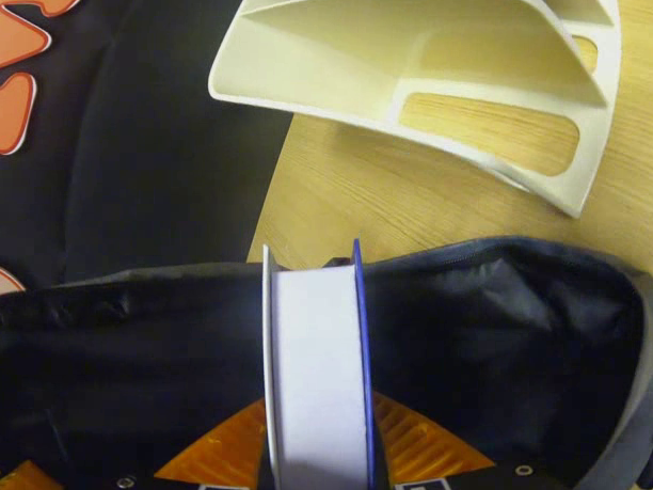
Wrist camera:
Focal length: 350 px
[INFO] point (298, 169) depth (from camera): 51 centimetres
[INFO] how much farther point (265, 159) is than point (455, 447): 45 centimetres
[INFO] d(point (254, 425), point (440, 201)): 25 centimetres
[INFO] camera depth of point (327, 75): 28 centimetres
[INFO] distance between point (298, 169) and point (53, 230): 39 centimetres
